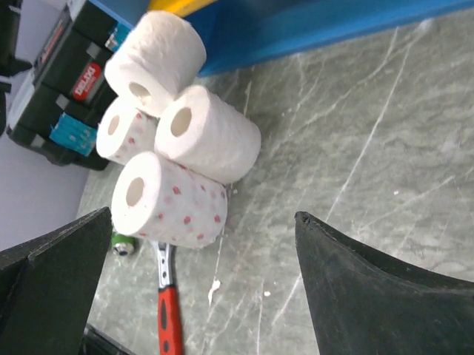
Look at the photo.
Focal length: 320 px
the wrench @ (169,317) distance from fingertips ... 34.0 cm
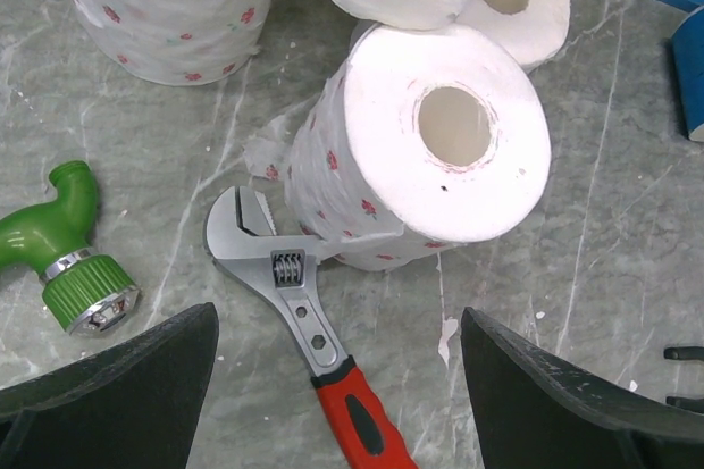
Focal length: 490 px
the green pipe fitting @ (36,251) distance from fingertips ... 17.4 cm
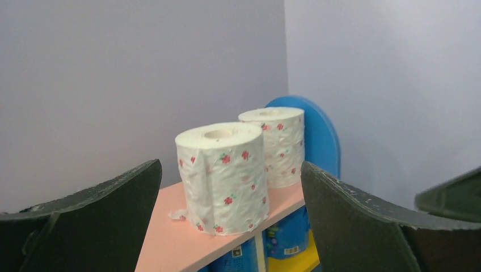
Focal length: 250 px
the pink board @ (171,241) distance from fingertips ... 19.9 cm
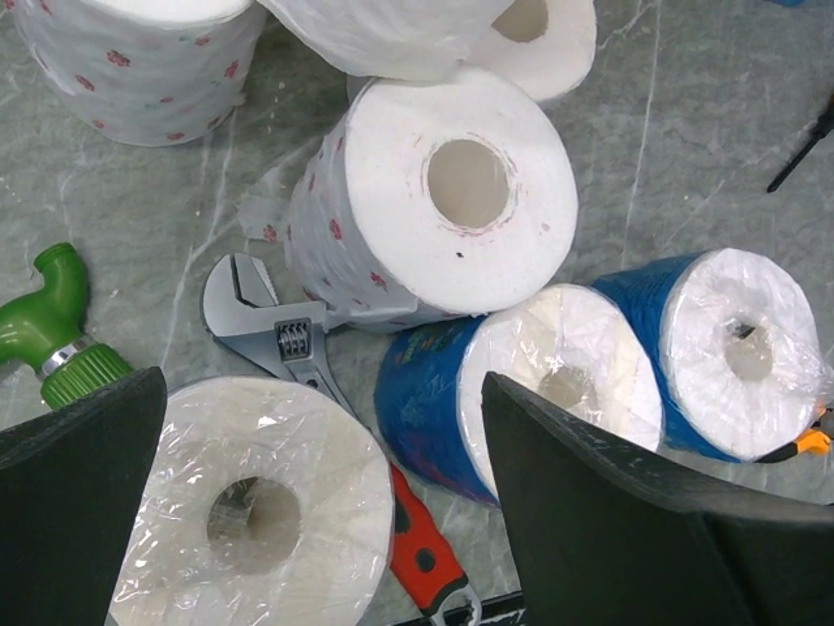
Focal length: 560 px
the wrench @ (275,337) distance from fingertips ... 16.1 cm
